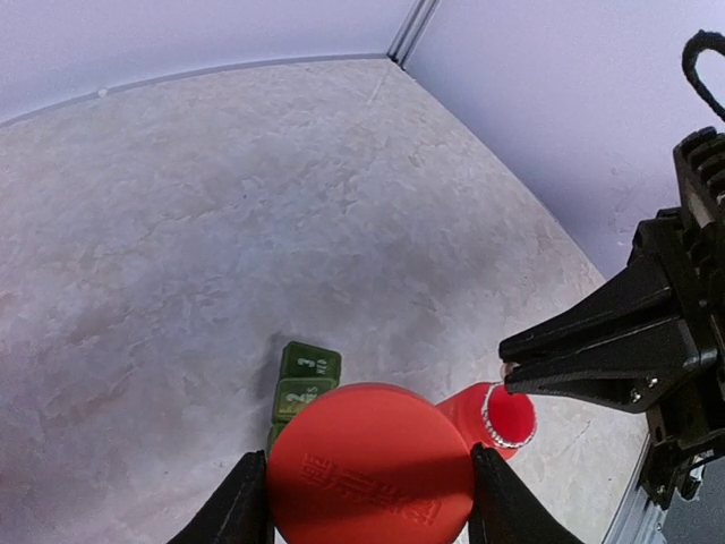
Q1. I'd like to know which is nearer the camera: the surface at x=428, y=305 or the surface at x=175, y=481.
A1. the surface at x=175, y=481

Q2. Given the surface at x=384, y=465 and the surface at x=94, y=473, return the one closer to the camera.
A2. the surface at x=384, y=465

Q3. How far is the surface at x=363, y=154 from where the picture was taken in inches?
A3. 18.1 inches

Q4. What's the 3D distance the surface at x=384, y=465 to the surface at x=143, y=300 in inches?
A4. 9.9 inches

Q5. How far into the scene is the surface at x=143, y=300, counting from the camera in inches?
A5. 10.6 inches

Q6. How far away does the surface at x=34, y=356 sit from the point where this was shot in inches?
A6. 8.3 inches

